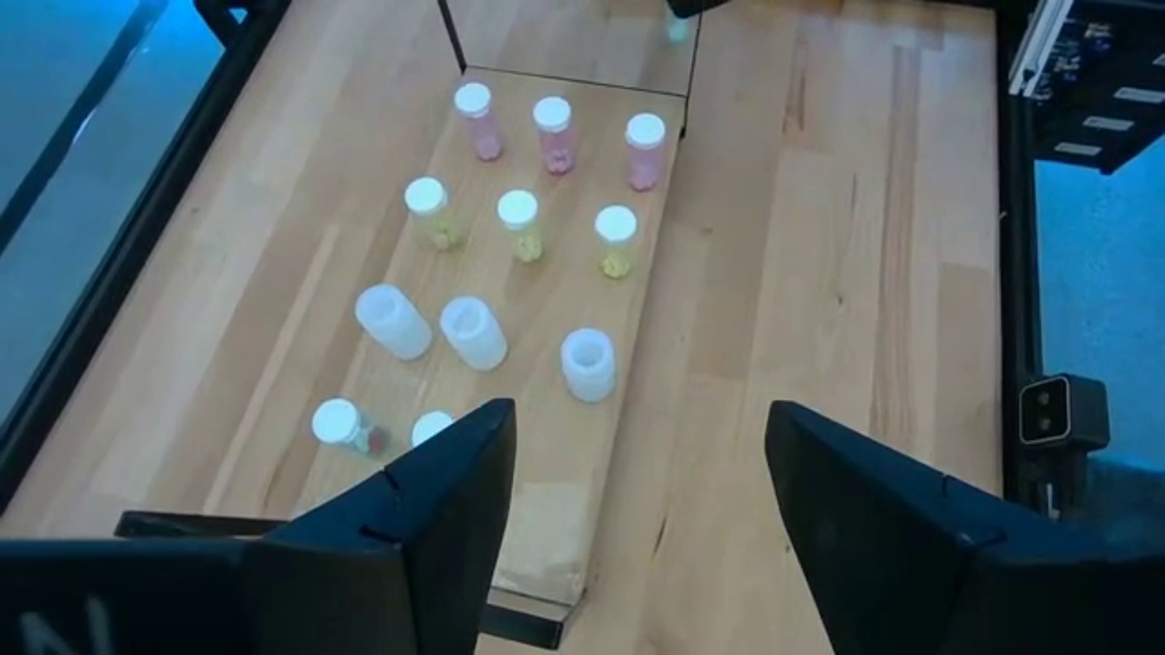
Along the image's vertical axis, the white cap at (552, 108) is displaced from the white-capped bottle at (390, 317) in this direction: up.
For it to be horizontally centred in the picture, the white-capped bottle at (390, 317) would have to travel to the right.
